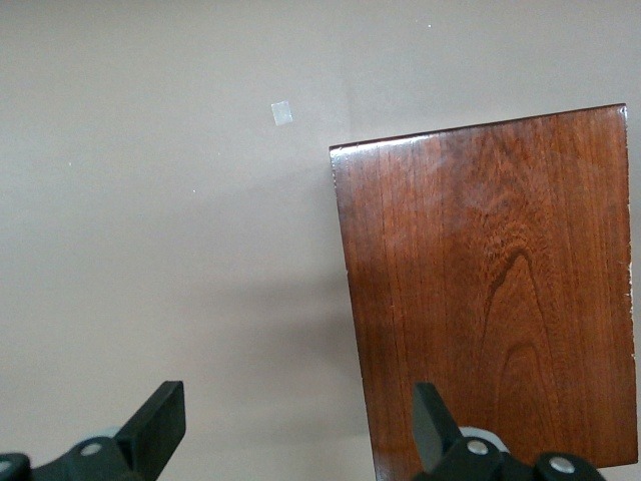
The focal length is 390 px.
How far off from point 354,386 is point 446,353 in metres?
0.265

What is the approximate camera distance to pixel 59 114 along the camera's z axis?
0.544 m

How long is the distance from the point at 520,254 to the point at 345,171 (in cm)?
17.4

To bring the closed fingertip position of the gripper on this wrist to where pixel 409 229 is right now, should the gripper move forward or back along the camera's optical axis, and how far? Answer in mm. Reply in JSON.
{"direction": "forward", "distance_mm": 181}

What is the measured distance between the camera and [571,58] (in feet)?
1.695

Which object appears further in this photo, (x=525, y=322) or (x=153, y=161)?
(x=153, y=161)

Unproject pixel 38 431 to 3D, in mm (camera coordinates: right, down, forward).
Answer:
(-456, 299, 617)

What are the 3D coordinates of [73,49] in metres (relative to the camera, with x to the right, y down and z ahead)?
(-0.344, -0.269, 0.530)

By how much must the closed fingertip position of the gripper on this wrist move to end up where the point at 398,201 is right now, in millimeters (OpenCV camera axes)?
(76, -100, 178)

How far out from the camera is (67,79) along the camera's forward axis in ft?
1.760

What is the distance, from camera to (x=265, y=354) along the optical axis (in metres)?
0.589

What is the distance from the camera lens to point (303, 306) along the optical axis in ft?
1.889

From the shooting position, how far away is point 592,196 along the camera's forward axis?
1.111ft

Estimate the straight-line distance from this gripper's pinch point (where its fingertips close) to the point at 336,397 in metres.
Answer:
0.465

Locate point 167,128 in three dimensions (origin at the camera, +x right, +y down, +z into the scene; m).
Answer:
(-0.219, -0.163, 0.543)

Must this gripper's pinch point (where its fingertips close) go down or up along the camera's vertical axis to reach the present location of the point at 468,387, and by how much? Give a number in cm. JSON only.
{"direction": "down", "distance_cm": 7.3}

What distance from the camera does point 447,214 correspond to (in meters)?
0.343

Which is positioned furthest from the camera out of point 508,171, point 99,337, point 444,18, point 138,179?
point 99,337

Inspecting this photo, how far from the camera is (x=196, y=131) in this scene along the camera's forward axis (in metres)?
0.543

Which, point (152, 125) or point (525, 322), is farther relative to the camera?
point (152, 125)

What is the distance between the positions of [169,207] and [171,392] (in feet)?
1.525

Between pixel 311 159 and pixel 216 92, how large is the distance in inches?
6.30

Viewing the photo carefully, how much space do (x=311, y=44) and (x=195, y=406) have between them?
22.09 inches

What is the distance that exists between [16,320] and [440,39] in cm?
74.3

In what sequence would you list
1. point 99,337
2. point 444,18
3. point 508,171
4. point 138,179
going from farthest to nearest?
point 99,337 → point 138,179 → point 444,18 → point 508,171

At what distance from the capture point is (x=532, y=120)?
1.087 feet
